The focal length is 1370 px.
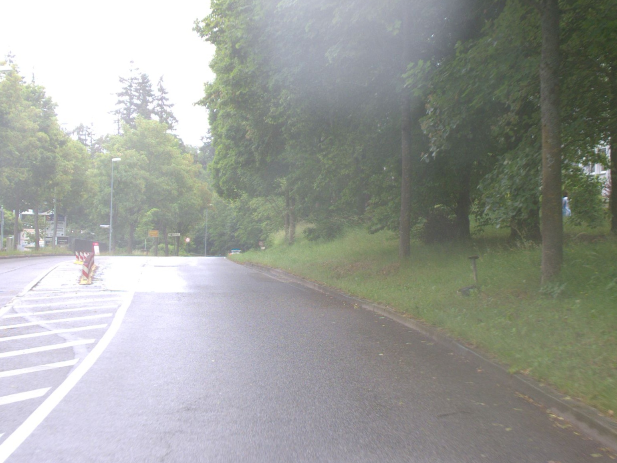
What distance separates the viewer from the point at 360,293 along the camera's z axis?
2419 centimetres

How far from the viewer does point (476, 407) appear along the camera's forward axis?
418 inches

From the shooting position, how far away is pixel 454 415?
10.1 m

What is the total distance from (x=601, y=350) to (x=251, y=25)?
17.2m

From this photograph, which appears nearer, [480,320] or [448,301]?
[480,320]

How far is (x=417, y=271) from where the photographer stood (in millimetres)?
25961

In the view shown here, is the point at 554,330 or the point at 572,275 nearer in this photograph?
the point at 554,330

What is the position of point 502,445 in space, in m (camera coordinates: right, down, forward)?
(1.25, 1.36, 8.86)

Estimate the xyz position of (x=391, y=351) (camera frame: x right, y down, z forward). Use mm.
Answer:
(886, 1272, 14628)

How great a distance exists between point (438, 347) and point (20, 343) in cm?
450

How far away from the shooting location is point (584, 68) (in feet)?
72.7

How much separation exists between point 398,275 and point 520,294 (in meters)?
8.40

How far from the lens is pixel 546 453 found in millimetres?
8583

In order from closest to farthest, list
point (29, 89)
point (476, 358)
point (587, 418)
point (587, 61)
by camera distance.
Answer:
point (587, 418) → point (476, 358) → point (587, 61) → point (29, 89)

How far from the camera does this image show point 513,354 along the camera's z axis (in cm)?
1287

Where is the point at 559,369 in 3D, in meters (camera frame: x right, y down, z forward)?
(2.09, 1.15, 11.49)

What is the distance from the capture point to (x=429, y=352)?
14759 mm

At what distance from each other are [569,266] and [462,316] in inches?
88.0

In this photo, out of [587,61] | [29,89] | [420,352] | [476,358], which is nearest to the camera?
[476,358]

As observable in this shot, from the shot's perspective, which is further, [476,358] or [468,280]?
[468,280]

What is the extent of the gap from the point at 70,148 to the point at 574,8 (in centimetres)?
5636

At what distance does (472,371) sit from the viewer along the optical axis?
13001mm

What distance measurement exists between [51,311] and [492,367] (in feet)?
28.0
